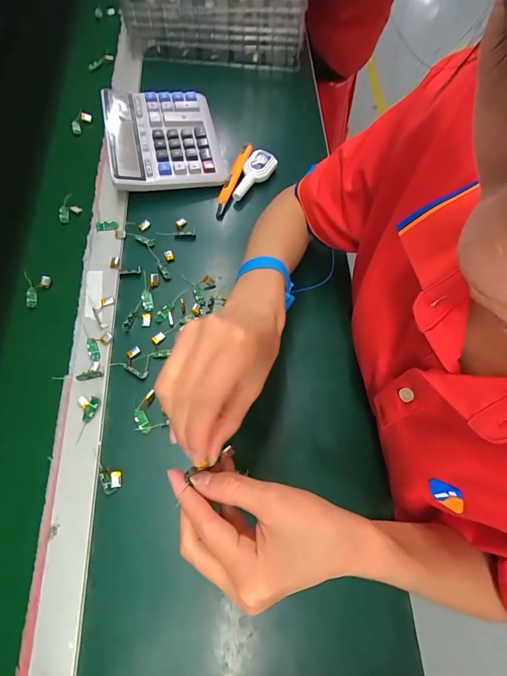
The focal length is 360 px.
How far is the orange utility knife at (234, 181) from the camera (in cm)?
53.3
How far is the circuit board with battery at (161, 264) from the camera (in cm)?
47.7
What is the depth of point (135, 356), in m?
0.42
